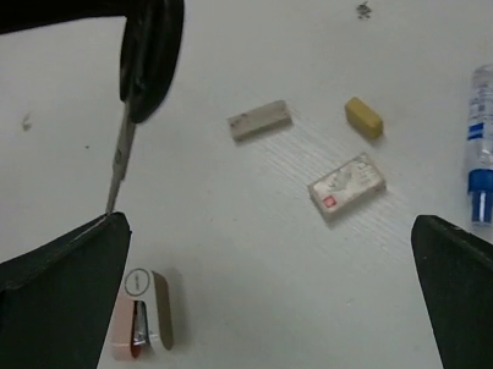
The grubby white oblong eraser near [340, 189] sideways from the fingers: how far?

right: 5.5 centimeters

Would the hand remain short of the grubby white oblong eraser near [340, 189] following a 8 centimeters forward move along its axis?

yes

